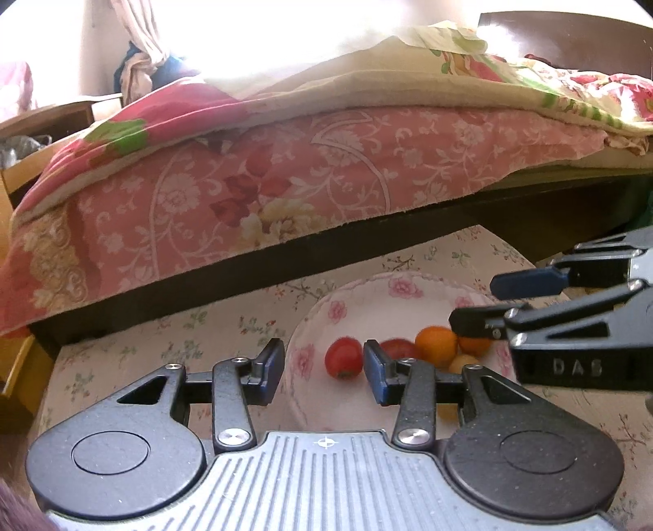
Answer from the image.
Query: Quick one: depth of the point at x=147, y=65, in cm?
Result: 162.3
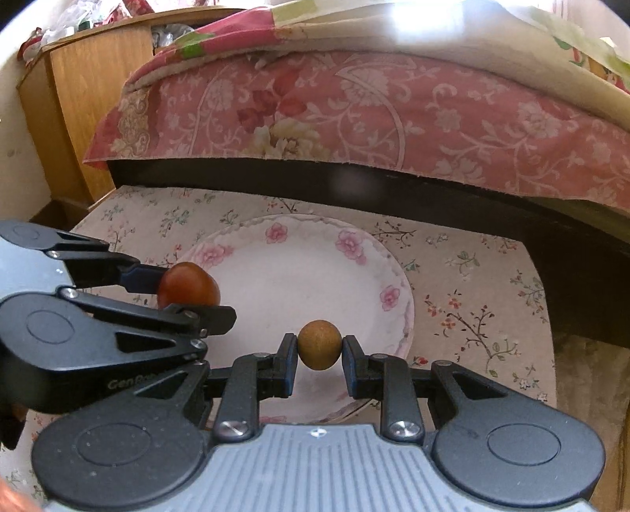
Query: Quick one: depth of the point at x=275, y=145, in cm?
Result: 28.0
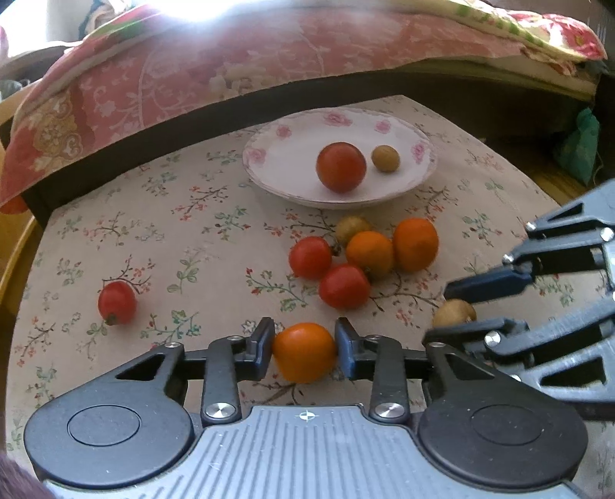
Query: Quick one: depth of the point at x=398, y=389, in cm?
Result: 6.9
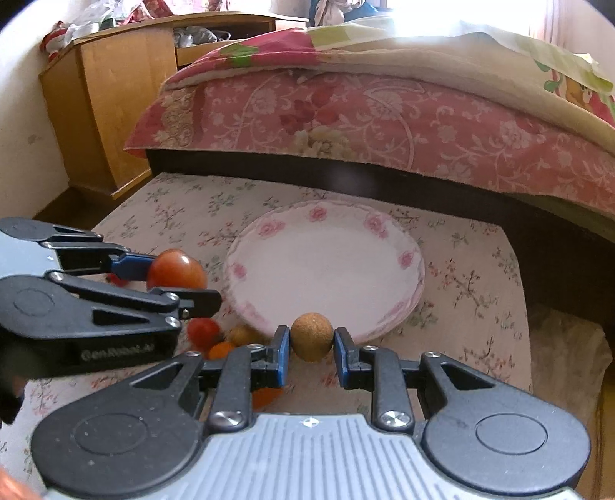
Query: Quick one: depth of the point at x=550, y=257, in cm?
Result: 29.8
